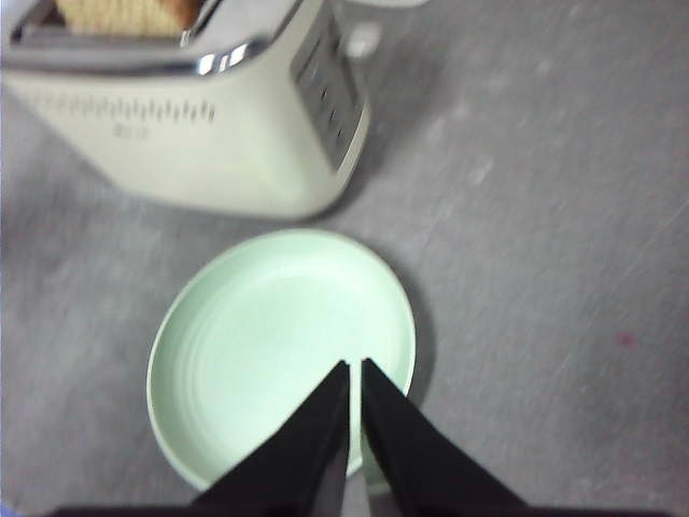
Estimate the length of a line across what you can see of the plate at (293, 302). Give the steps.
Real span: about 19.8 cm
Edge pixels: (148, 370), (414, 341)
Apparent span = sqrt((414 - 148)^2 + (370 - 341)^2) = 268 px
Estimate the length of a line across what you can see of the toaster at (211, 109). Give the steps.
Real span: about 26.8 cm
Edge pixels: (31, 109), (368, 109)
Apparent span = 368 - 31 = 337 px
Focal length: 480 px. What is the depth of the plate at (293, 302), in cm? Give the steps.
Distance = focal length * real span / apparent span = 480 * 19.8 / 268 = 35.5 cm
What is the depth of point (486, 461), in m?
0.305
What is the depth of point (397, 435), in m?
0.083
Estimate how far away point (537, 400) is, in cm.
31.5
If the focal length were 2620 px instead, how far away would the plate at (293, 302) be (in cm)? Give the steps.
Distance = focal length * real span / apparent span = 2620 * 19.8 / 268 = 193.6 cm
